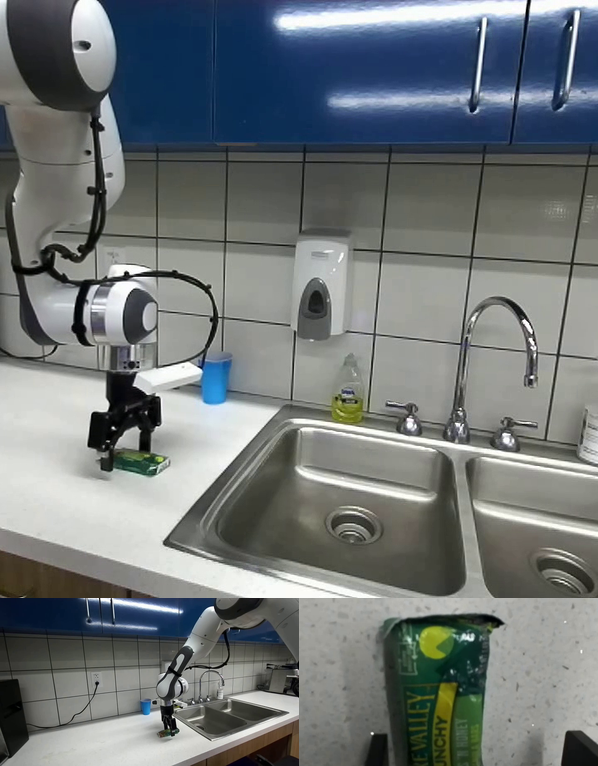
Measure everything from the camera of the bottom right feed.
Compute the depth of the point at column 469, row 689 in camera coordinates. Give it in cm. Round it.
The estimated depth of the point at column 469, row 689 from the camera is 14 cm.
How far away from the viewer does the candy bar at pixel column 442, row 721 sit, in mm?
The candy bar at pixel column 442, row 721 sits 142 mm from the camera.
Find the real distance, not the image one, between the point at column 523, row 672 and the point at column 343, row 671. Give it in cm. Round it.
Between the point at column 523, row 672 and the point at column 343, row 671, the distance is 9 cm.
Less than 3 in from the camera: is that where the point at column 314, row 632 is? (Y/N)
N
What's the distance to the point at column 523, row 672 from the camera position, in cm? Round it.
In this image, the depth of the point at column 523, row 672 is roughly 17 cm.
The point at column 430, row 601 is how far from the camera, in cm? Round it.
Measured from the camera, the point at column 430, row 601 is 16 cm away.
